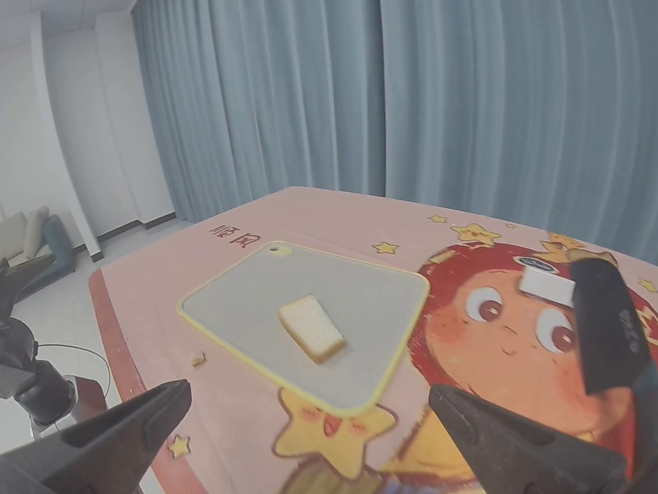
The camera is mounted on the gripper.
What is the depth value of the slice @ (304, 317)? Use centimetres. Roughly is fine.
about 24 centimetres
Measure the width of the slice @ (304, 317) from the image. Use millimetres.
about 38 millimetres
